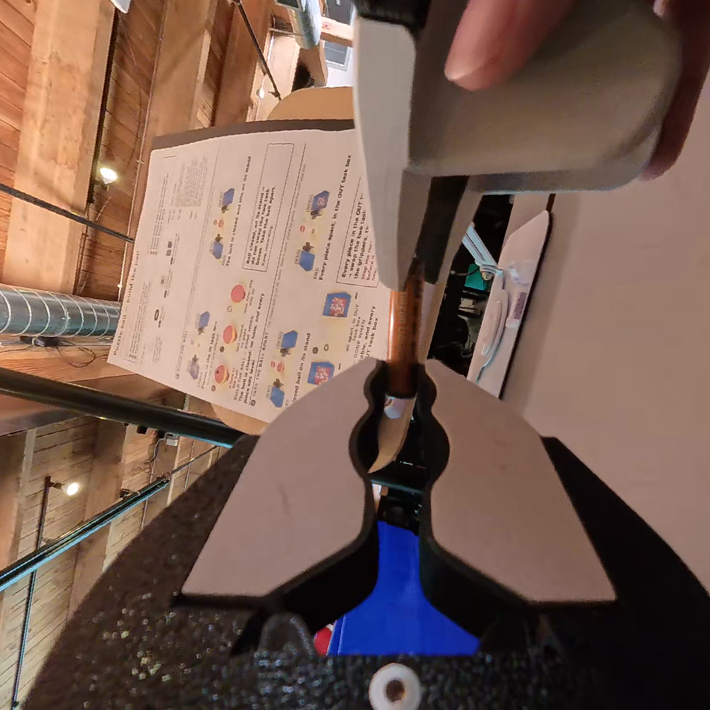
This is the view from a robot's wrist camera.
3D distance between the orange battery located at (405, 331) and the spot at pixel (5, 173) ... 3940 mm
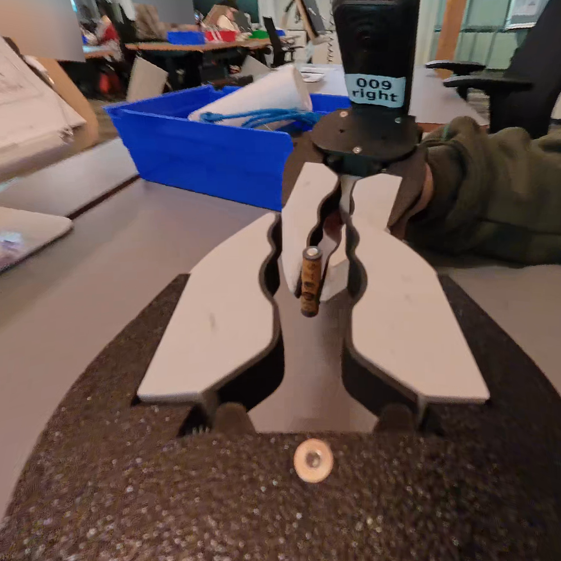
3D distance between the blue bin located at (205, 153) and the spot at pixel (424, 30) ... 5710 mm
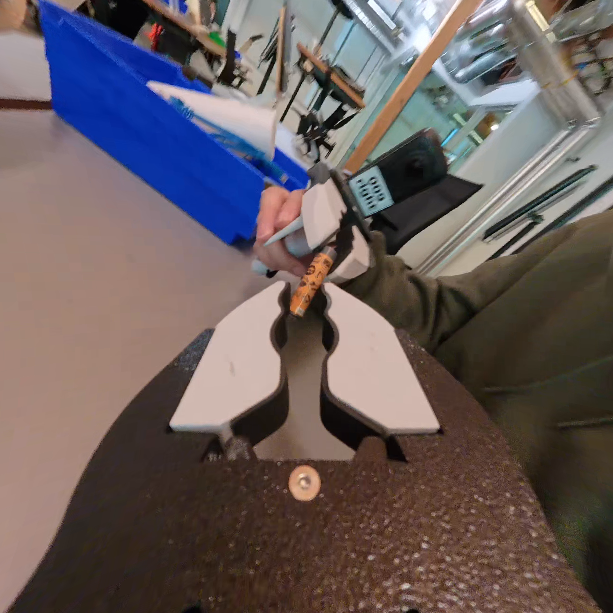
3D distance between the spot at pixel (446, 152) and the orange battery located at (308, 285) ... 5253 mm
